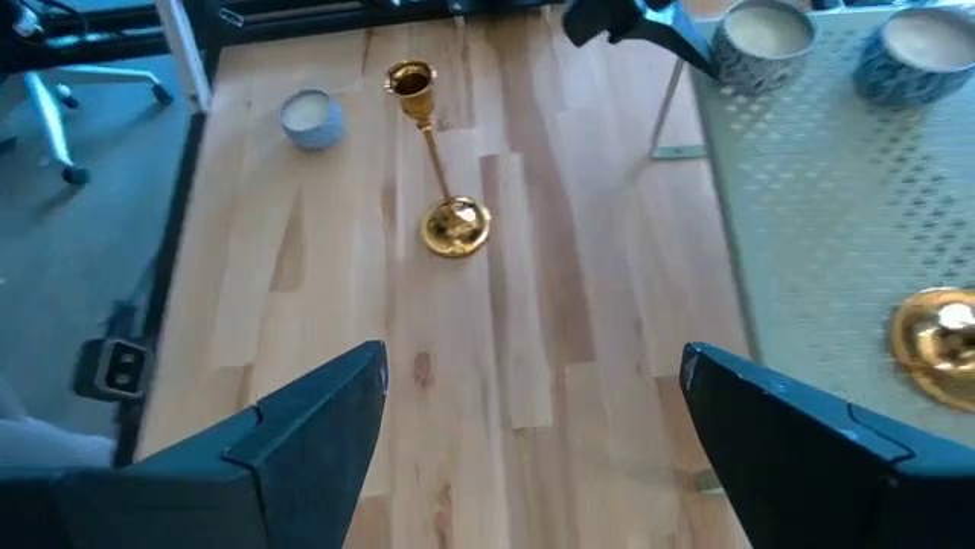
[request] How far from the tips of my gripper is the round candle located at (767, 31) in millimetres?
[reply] 324 mm
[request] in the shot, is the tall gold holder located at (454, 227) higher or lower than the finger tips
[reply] higher
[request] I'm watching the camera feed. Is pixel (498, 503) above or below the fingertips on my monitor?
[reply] below
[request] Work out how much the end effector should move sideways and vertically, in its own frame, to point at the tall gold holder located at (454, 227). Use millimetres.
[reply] 53 mm to the left / 69 mm down
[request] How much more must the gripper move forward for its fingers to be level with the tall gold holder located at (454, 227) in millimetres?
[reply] 369 mm
